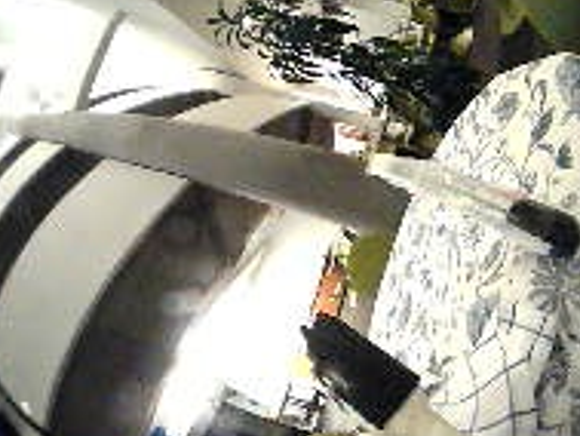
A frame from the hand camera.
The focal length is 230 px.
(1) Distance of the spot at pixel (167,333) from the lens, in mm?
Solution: Its depth is about 2396 millimeters.
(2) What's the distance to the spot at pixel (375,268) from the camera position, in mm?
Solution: Around 1467 millimeters.
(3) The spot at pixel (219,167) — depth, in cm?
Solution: About 202.5 centimeters.
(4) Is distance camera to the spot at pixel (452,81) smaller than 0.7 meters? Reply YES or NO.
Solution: NO
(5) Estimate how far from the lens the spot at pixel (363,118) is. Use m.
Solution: The depth is 4.402 meters.
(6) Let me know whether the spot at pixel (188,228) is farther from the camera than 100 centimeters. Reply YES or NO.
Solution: YES
